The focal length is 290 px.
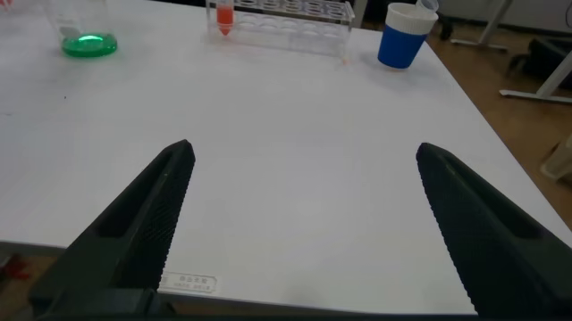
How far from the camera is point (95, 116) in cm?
33.3

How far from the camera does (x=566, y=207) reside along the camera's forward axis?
52.41 inches

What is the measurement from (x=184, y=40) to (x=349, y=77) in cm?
28.6

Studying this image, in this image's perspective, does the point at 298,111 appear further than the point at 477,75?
No

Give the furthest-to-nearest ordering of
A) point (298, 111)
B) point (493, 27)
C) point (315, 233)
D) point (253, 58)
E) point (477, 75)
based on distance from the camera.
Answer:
point (493, 27)
point (477, 75)
point (253, 58)
point (298, 111)
point (315, 233)

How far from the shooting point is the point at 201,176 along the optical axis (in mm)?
289

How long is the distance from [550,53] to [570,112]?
19.79 inches

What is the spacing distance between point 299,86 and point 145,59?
238mm

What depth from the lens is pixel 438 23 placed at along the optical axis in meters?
3.07

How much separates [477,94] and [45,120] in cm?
243.1

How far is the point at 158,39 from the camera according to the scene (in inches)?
19.16

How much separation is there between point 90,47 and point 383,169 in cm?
43.1

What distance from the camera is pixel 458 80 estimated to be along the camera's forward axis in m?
2.16

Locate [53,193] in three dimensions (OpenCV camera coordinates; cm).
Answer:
(-20.4, 2.7, 25.4)

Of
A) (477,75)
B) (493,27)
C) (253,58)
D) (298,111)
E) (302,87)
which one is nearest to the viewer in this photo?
(298,111)

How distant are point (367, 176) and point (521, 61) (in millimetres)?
3089

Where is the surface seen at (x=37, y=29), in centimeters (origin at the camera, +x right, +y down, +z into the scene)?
(-39.7, -21.7, 46.4)

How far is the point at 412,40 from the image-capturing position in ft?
1.50

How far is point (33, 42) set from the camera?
1.428 feet

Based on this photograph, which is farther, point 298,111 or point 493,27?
point 493,27

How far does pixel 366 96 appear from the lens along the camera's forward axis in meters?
0.43

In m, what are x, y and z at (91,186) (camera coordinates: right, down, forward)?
(-0.176, 0.021, 0.264)
